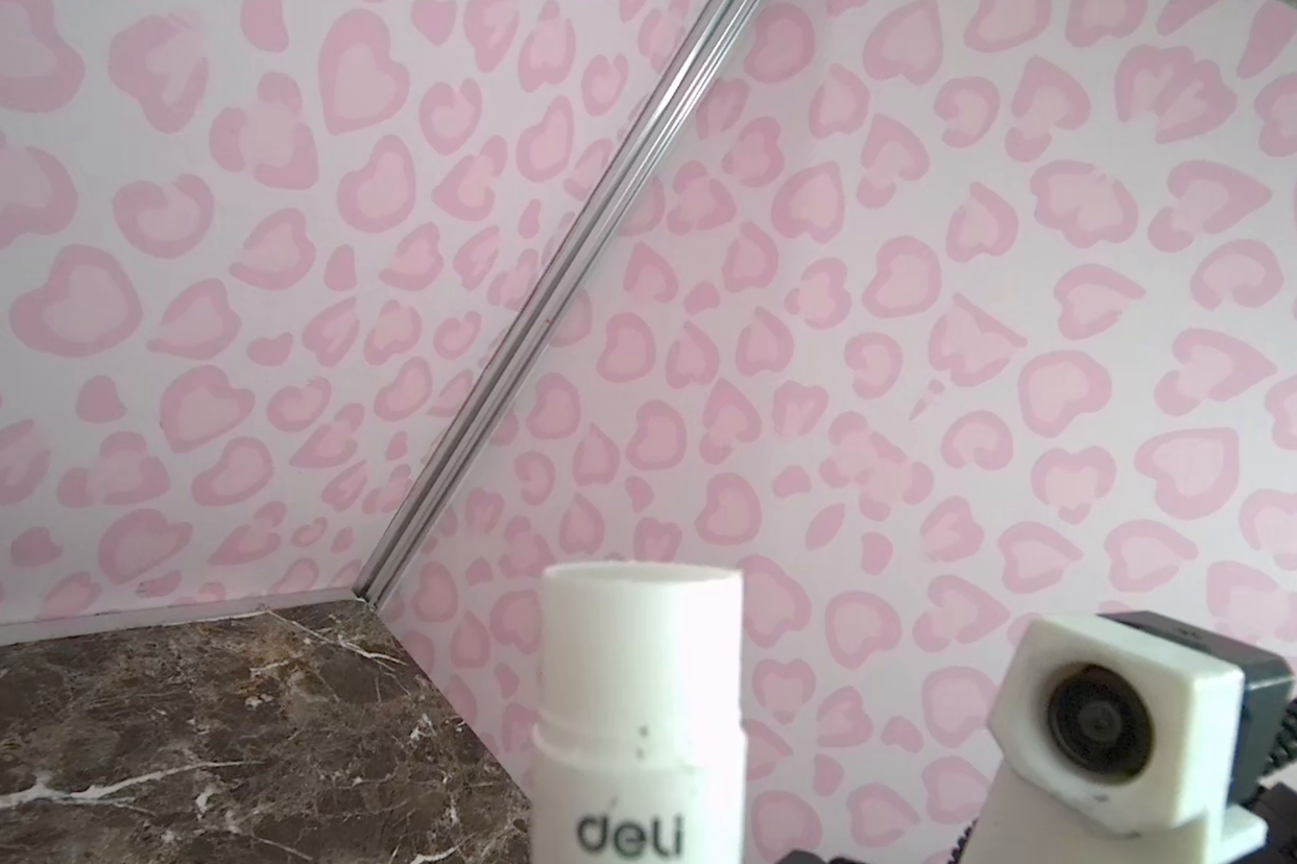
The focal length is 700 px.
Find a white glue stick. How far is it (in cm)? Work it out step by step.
Location: (638, 771)
Edge pixels: (531, 861), (741, 861)
Span in pixels = 741 − 531 = 210 px
Physical span ≈ 2.3 cm
Depth = focal length × physical span / span in pixels = 700 × 2.3 / 210 = 7.7 cm
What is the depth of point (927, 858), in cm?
66.1
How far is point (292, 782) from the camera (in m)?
0.574
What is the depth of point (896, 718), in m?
0.671
